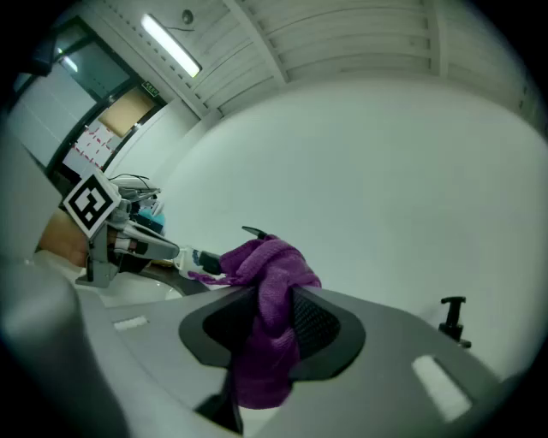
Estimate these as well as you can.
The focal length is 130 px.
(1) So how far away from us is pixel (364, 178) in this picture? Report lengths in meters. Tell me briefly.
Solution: In camera coordinates, pixel (364, 178) has a depth of 0.263 m.
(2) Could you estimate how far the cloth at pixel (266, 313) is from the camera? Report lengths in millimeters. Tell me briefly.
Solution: The depth of the cloth at pixel (266, 313) is 84 mm.
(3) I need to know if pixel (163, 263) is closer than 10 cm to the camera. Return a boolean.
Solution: false
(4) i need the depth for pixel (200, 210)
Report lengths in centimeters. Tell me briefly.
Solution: Pixel (200, 210) has a depth from the camera of 55.5 cm.
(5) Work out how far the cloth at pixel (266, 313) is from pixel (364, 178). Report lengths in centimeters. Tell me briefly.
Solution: From the cloth at pixel (266, 313) to pixel (364, 178) it is 32.7 cm.
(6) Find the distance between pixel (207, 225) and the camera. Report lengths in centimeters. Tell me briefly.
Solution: The distance between the lens and pixel (207, 225) is 47.5 cm.
